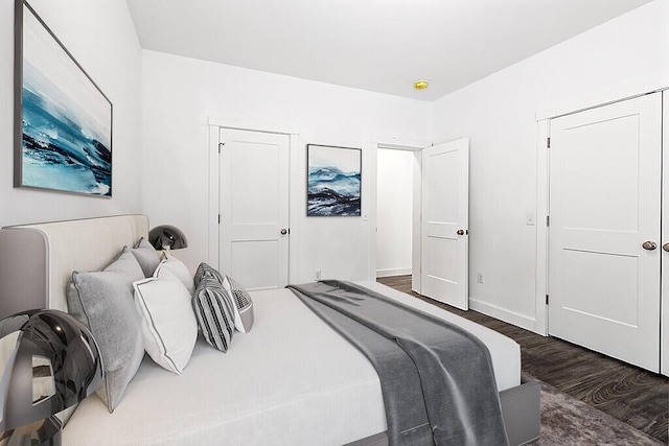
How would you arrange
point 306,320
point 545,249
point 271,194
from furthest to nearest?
point 271,194, point 545,249, point 306,320

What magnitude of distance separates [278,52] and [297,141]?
929mm

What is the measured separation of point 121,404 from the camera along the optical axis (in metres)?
1.03

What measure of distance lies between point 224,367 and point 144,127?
2797 mm

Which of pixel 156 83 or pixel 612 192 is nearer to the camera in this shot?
pixel 612 192

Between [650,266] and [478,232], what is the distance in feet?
5.22

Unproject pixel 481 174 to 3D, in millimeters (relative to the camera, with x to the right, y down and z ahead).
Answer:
(1657, -543, 3854)

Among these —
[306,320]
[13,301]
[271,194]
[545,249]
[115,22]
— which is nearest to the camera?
[13,301]

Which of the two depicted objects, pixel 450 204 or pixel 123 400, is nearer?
pixel 123 400

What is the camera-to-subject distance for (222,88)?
351 centimetres

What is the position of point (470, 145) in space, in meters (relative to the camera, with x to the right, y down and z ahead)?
(1.60, -0.90, 3.99)

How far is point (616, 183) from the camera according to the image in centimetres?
264

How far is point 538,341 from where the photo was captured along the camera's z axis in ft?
9.96

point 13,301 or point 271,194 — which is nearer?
point 13,301

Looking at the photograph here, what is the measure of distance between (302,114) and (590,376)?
3.49 meters

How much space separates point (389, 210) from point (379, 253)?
78 cm

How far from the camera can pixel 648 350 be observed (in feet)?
8.05

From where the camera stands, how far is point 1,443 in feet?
2.35

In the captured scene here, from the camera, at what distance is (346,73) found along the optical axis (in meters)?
3.72

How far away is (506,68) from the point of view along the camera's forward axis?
139 inches

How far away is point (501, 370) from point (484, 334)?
18 cm

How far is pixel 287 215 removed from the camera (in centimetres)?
383

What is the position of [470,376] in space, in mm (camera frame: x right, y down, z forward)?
(556, 627, 1393)
